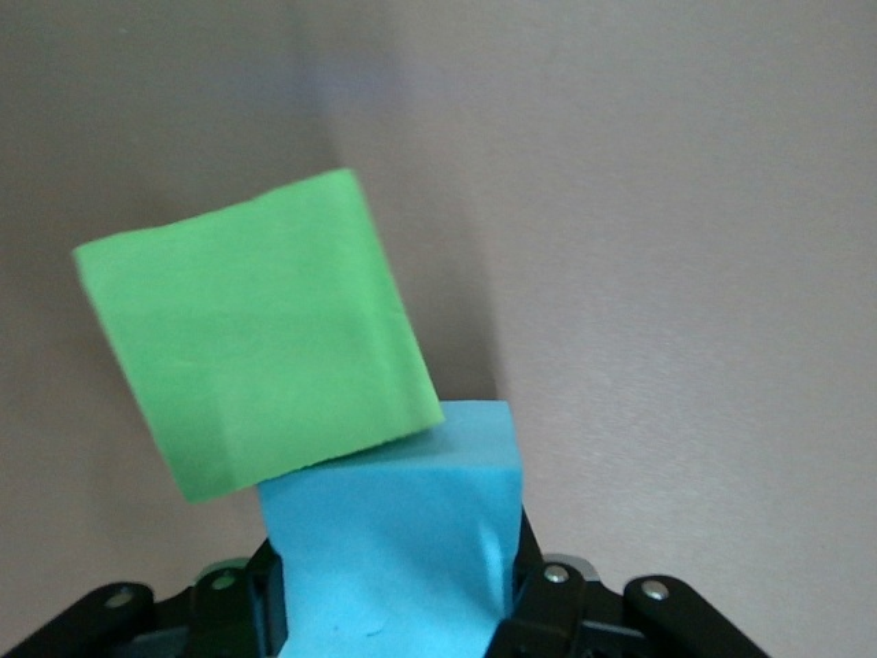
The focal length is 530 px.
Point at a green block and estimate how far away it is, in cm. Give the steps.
Position in the image: (254, 321)
Edges: (127, 378), (396, 291)
Size in pixels = √((396 - 127)² + (378 - 291)²) = 283 px
Physical size ≈ 5.9 cm
Depth = focal length × physical size / size in pixels = 530 × 5.9 / 283 = 11.0 cm
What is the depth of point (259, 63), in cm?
16.3
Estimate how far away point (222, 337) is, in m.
0.110
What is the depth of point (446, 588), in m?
0.118
